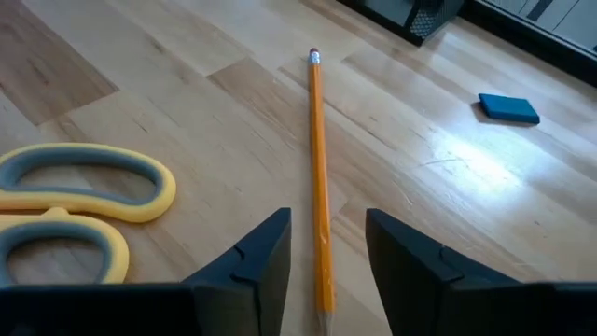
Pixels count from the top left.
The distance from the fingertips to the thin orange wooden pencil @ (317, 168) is 58 mm.
